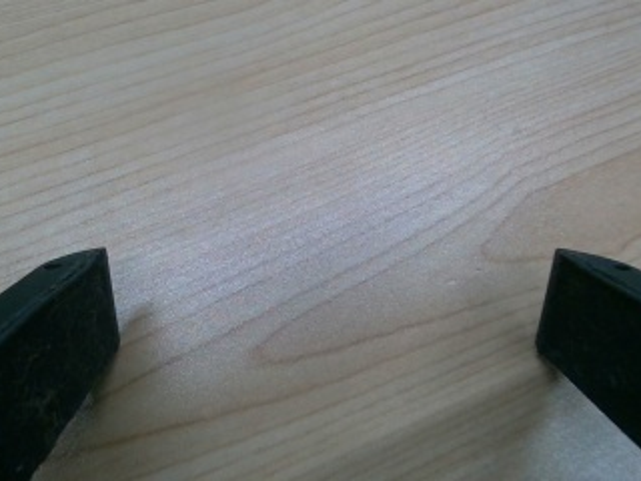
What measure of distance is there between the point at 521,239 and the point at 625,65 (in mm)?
94

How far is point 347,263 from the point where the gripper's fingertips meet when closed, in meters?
0.027

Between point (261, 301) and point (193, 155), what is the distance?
5.7cm

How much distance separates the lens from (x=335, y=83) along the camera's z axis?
0.549 feet

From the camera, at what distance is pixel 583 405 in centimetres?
13.1

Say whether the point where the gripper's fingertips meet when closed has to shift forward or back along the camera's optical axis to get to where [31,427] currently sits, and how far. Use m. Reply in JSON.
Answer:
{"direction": "back", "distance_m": 0.051}

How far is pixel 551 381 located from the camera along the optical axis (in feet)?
0.436

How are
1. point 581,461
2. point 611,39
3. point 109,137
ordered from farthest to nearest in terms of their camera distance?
point 611,39, point 109,137, point 581,461

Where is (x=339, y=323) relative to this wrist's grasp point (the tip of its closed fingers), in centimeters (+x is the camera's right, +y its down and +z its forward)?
(0.6, 1.7, 1.7)

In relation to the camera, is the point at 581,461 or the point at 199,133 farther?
the point at 199,133

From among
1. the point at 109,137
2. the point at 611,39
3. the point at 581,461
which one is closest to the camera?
the point at 581,461

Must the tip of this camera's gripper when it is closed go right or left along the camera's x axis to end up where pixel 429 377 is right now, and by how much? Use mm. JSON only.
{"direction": "right", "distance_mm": 31}

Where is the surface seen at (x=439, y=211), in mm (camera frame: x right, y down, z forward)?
(40, -10, 150)

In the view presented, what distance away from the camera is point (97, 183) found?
0.458 ft

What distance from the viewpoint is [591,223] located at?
0.506 feet

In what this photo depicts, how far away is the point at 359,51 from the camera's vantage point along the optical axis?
175 millimetres

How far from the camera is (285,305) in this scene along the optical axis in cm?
13.1

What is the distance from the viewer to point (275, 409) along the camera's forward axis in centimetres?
12.0

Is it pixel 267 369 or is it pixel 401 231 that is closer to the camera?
pixel 267 369

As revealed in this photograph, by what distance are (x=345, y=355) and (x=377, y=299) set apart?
20 millimetres

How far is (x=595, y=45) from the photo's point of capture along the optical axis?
0.185 metres

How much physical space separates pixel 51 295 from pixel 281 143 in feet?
0.330

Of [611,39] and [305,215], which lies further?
[611,39]

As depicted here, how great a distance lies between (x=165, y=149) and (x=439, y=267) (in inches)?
3.96

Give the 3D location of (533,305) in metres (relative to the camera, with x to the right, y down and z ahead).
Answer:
(0.066, 0.020, 0.142)

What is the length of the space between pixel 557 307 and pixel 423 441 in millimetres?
52

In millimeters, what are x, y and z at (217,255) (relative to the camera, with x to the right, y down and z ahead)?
(-33, 5, 135)
